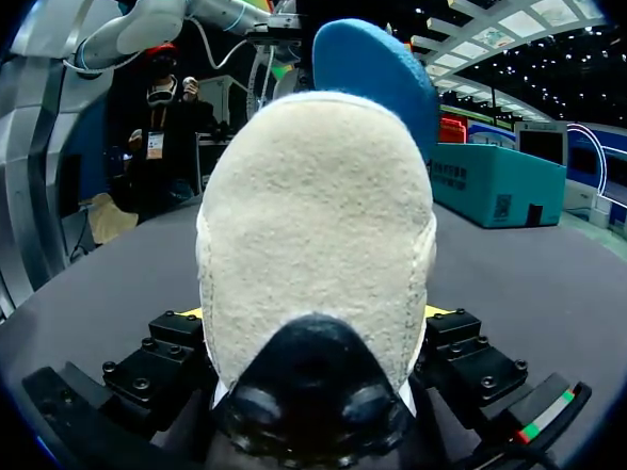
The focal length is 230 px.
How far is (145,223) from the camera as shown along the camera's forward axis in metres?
0.342

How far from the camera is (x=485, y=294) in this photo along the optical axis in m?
0.153

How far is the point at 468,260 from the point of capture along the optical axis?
0.706 ft

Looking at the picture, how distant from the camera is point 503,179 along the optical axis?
0.266m

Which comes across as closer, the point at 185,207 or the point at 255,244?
the point at 255,244

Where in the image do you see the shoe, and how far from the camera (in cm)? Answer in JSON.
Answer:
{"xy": [317, 241], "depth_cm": 5.3}

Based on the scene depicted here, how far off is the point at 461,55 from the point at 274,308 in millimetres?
8945

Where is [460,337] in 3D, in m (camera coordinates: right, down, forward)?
(0.054, 0.039, 0.065)

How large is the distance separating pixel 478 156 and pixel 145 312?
49.5 centimetres

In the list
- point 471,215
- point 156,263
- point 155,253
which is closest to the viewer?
point 156,263

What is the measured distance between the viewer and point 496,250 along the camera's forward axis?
22.7cm

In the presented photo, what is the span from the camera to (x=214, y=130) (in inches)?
77.71

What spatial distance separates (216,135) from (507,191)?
7.832ft

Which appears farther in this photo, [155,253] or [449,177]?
[449,177]

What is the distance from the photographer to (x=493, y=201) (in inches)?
11.19

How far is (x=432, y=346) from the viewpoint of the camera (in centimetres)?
6.7

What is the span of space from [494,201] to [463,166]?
0.106 meters

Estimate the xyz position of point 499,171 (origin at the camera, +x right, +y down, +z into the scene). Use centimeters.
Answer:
(30.1, -9.7, 26.2)
